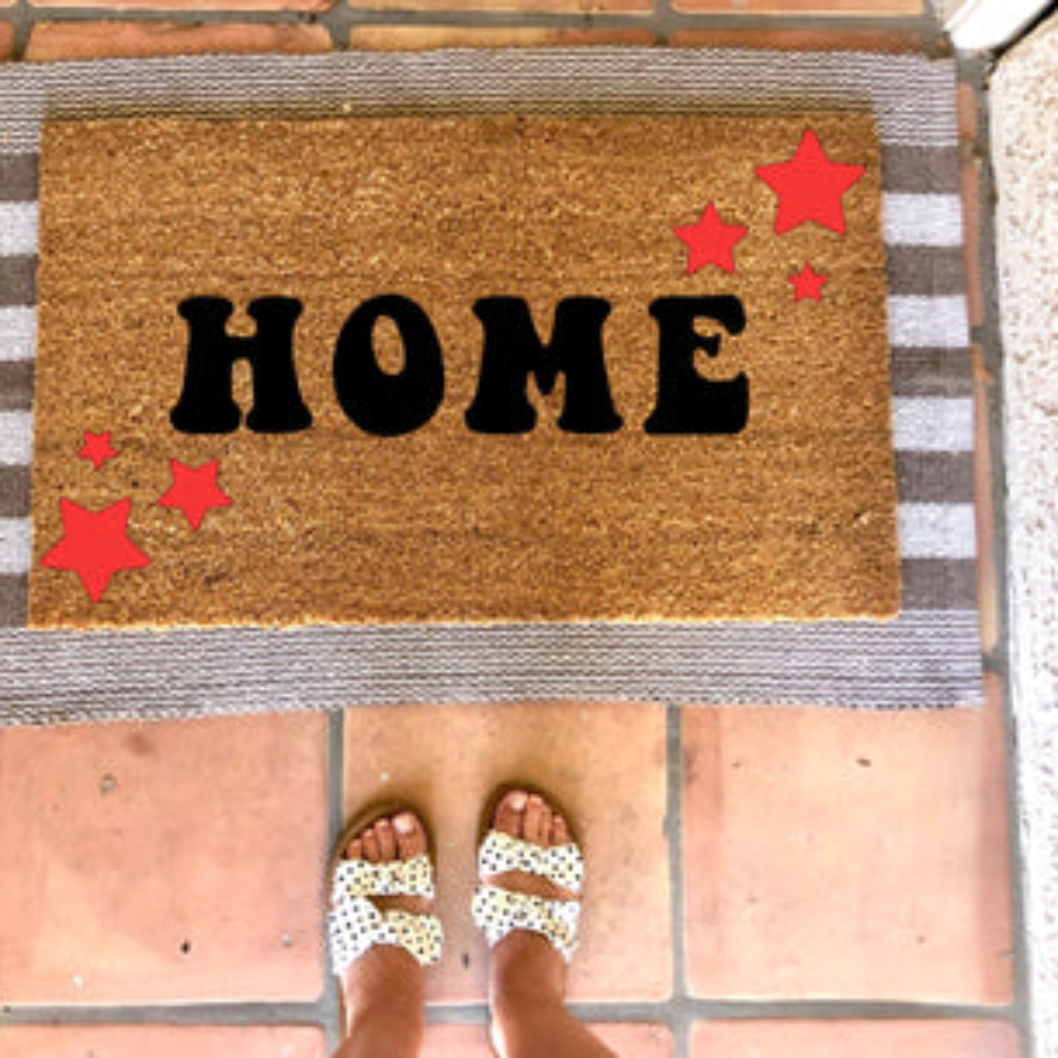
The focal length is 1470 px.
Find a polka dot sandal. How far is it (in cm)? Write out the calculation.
Location: (369, 917)
Opposite edges: (372, 813), (379, 945)
Size in the image = √((379 − 372)² + (945 − 813)²) = 132 px
True size ≈ 11.3 cm
Distance from the camera = focal length × true size ÷ size in the image = 1470 × 11.3 ÷ 132 = 125.8 cm
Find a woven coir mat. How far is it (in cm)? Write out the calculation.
Location: (459, 372)
Opposite edges: (36, 372), (882, 372)
Size in the image = 882 − 36 = 846 px
True size ≈ 74.6 cm
Distance from the camera = focal length × true size ÷ size in the image = 1470 × 74.6 ÷ 846 = 129.6 cm
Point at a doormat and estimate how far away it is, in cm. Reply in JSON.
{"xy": [390, 393], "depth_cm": 129.6}
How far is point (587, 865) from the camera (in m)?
1.303
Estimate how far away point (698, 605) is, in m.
1.285
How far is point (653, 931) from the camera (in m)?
1.302
